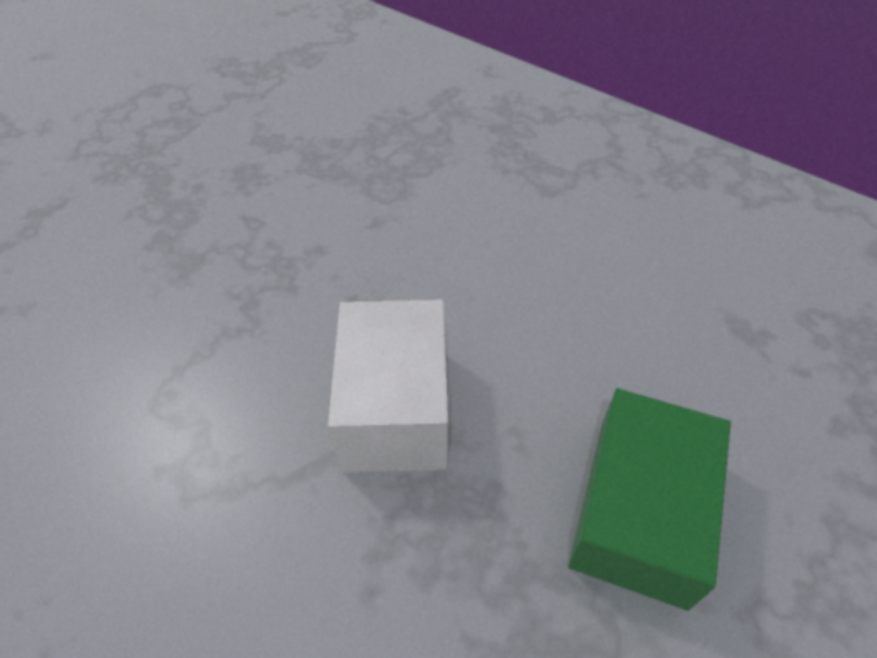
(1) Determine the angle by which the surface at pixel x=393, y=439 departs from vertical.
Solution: Roughly 0 degrees
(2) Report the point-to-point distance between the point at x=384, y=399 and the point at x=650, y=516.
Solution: Roughly 109 mm
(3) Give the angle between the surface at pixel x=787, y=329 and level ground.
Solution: Roughly 0 degrees
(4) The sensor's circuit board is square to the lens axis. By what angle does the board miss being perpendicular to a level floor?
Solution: Roughly 52 degrees
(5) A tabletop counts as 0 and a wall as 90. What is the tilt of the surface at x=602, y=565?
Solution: Roughly 90 degrees
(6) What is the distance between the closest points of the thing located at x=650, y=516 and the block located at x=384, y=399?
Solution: Roughly 59 mm
